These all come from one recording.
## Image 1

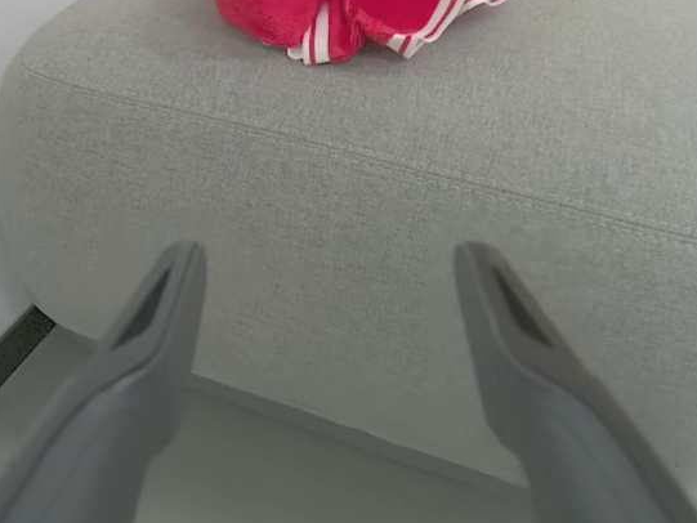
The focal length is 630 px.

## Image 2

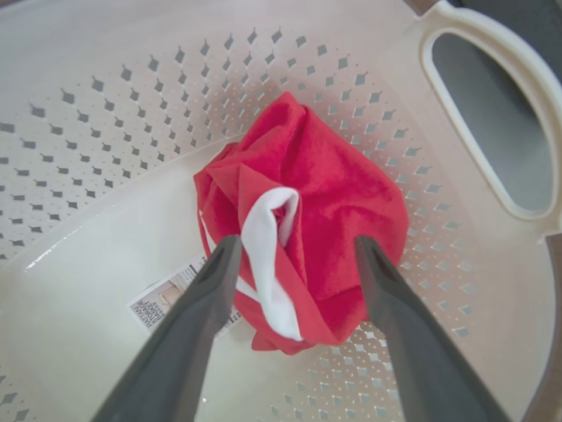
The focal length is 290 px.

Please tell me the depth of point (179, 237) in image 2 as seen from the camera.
I'd estimate 218 mm.
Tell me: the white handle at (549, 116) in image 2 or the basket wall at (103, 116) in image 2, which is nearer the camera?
The white handle, I think.
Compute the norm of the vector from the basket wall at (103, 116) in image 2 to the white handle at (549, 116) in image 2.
Best guess: 183 mm.
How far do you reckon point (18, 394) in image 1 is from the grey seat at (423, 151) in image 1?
That's roughly 443 mm.
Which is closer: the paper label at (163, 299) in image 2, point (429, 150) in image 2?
Pretty sure it's point (429, 150) in image 2.
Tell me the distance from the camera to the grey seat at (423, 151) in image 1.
Looks like 349 mm.
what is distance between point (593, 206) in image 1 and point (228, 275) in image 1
That's roughly 222 mm.
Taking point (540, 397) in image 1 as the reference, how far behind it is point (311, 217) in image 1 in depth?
My estimate is 284 mm.
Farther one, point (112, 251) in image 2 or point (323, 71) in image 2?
It would be point (112, 251) in image 2.
